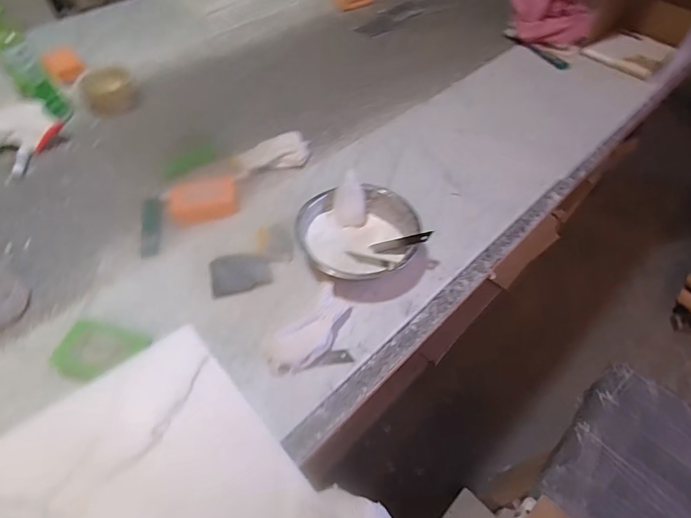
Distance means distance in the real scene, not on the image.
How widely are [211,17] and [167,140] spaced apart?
46.3 centimetres

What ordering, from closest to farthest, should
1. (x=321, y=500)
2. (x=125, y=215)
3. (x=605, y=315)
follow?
(x=321, y=500) < (x=125, y=215) < (x=605, y=315)

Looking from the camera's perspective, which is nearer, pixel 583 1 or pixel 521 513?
pixel 521 513

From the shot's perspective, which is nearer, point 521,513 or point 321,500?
point 321,500

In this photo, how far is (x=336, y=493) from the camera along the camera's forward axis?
1.333 ft

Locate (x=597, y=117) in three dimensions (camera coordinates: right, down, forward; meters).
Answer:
(0.502, -0.282, 0.829)

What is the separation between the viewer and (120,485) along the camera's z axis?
15.26 inches

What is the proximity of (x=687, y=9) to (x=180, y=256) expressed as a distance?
3.427 ft

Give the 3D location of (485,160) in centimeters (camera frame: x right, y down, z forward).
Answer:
(24.0, -16.9, 71.3)

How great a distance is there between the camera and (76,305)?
21.27 inches

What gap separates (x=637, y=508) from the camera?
1.728ft

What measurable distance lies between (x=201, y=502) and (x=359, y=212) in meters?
0.39

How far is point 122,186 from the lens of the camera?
67.8 cm

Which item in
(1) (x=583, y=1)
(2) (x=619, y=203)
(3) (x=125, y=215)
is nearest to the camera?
(3) (x=125, y=215)

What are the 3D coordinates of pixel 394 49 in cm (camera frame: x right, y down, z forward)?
(11.8, -50.2, 100.2)

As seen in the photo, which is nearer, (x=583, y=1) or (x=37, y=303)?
(x=37, y=303)

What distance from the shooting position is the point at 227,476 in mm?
413

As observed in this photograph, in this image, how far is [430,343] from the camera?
47.46 inches

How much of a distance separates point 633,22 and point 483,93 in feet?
1.53

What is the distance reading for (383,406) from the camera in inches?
46.36

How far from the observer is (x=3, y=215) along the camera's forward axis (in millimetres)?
635

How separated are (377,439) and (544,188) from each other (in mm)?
812

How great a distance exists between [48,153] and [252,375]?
57.9cm
